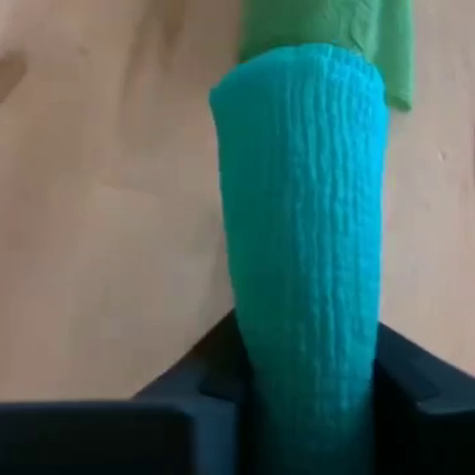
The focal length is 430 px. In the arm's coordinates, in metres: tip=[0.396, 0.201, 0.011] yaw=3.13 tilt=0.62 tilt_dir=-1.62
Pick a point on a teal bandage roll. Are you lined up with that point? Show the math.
Teal bandage roll: pixel (304, 224)
Spot straight below the gripper: (297, 311)
Offset right in the image ≈ -0.004 m
Offset up in the image ≈ 0.009 m
Image right, in the arm's axes = (cos(yaw), sin(yaw)) = (cos(3.13), sin(3.13)) = (-1.000, 0.012)
Image up, in the arm's axes = (-sin(yaw), cos(yaw)) = (-0.012, -1.000)
Move = offset right × image right + offset up × image up = -0.004 × (-1.000, 0.012) + 0.009 × (-0.012, -1.000) = (0.004, -0.009) m
New position = tip + move = (0.396, 0.201) + (0.004, -0.009) = (0.400, 0.192) m
Length of the move = √(0.004² + (-0.009)²) = 0.010 m
Lined up (within 0.02 m)? 0.010 < 0.02, so yes
